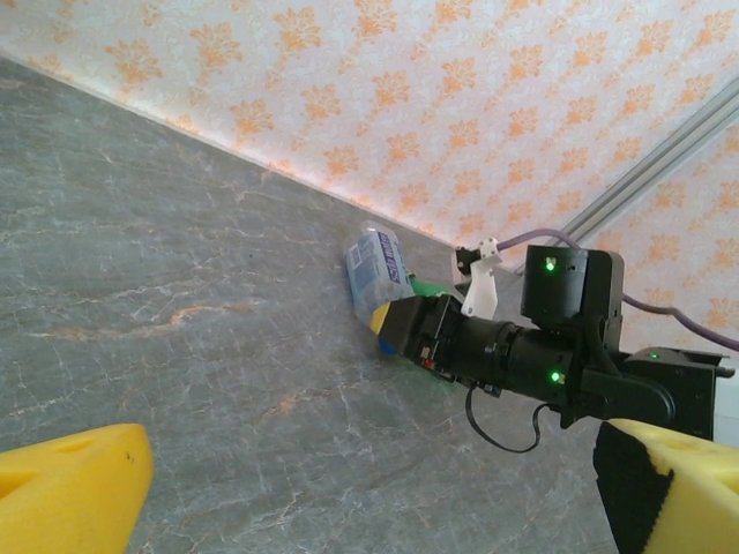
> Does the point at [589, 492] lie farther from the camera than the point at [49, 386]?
Yes
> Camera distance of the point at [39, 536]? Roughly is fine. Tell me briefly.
Around 68 millimeters.
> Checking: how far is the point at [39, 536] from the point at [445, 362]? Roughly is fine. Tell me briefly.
Roughly 358 millimeters.
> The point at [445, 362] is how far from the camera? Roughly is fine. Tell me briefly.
About 403 millimeters from the camera.
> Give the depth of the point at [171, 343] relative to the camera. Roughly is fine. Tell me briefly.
348 millimeters from the camera.
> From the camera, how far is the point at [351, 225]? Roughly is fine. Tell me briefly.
631 millimeters, roughly.
